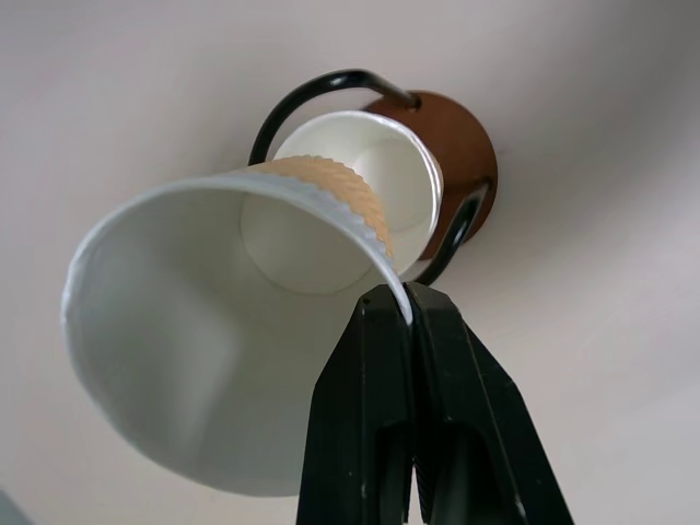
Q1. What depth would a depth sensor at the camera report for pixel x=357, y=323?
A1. approximately 7.5 centimeters

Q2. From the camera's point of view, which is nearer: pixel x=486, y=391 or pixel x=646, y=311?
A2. pixel x=486, y=391

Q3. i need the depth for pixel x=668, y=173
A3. approximately 23.1 centimeters

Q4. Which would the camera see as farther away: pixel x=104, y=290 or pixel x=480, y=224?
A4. pixel x=480, y=224

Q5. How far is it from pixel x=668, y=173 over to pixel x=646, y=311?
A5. approximately 8.0 centimeters

